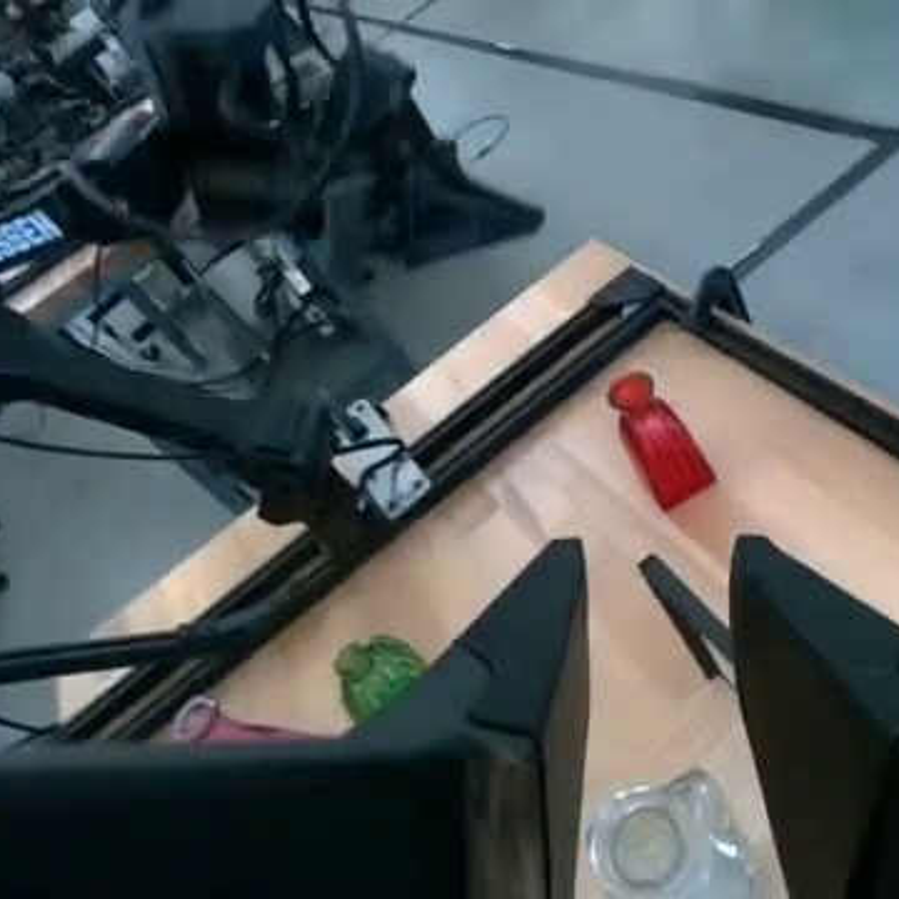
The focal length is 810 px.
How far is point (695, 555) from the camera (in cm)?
61.0
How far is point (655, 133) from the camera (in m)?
2.814
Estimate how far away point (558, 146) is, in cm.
306.7
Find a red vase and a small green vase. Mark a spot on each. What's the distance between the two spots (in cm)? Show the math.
Red vase: at (665, 453), depth ≈ 61.5 cm
Small green vase: at (378, 663), depth ≈ 59.1 cm
Difference across the image ≈ 26.2 cm
Depth difference = 61.5 - 59.1 = 2.4 cm
Distance = √(difference across the image² + depth difference²) = √(26.2² + 2.4²) = 26.3 cm
